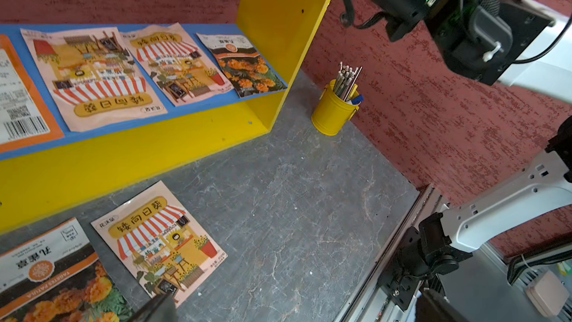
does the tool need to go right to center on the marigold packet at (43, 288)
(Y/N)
N
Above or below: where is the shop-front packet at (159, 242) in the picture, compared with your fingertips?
above
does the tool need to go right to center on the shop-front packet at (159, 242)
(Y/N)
N
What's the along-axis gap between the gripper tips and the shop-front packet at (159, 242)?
238 millimetres
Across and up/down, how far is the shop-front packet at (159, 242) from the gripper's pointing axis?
212 millimetres left / 196 millimetres down
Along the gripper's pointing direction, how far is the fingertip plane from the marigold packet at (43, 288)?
151 millimetres
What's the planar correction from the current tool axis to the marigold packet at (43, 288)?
313 millimetres left / 185 millimetres down
